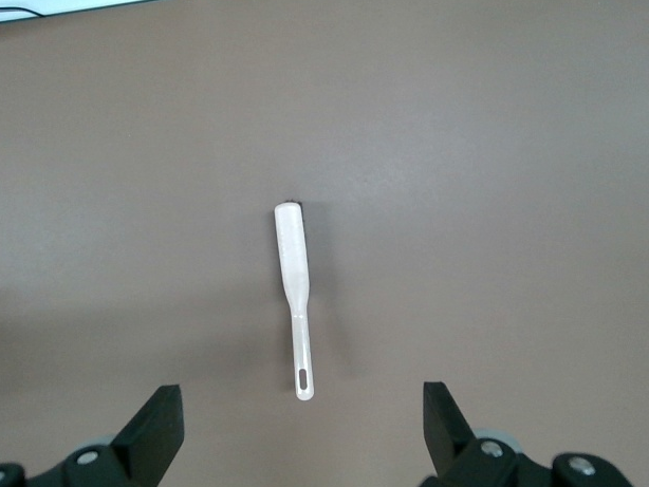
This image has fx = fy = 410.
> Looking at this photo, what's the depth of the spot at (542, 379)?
654 mm
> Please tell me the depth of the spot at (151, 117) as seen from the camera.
638 mm
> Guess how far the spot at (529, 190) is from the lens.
641 mm
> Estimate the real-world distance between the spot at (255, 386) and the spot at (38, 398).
352 mm
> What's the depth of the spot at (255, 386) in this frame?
663 mm
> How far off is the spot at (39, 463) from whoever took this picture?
667 mm
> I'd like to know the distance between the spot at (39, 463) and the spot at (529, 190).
903 mm
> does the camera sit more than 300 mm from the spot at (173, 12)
yep
